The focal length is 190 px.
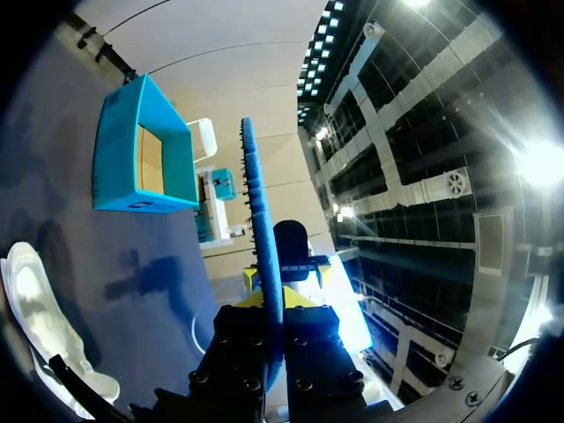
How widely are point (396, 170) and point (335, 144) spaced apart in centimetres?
275.6

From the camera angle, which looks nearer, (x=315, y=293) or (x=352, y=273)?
(x=315, y=293)

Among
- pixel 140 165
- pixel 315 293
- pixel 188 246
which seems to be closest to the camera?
pixel 140 165

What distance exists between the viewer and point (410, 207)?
4094mm

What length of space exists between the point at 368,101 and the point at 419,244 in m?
4.197

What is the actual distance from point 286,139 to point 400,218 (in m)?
3.992

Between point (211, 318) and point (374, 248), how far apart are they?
19.870 feet

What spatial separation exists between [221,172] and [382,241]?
5.351 meters

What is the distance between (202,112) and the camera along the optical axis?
2108 millimetres

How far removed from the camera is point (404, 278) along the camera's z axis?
14.385 ft

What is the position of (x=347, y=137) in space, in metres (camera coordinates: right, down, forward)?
(2.252, -2.599, 5.535)

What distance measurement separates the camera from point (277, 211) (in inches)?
90.28

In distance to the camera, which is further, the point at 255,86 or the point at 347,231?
the point at 347,231

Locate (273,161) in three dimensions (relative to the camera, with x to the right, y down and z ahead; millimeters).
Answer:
(-86, -737, 2458)

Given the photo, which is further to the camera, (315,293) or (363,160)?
(363,160)

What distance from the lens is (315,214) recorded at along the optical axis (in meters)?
2.346

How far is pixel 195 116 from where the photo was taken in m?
2.162

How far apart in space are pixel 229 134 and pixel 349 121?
451.0 cm

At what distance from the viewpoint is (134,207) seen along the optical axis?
354mm

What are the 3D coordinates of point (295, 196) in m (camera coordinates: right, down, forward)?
(0.201, -0.244, 2.375)

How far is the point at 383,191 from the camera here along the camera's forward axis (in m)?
4.805

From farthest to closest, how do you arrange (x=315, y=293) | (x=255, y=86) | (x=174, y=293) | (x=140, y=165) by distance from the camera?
(x=255, y=86) > (x=315, y=293) > (x=174, y=293) > (x=140, y=165)

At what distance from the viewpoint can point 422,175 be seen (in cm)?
347.4
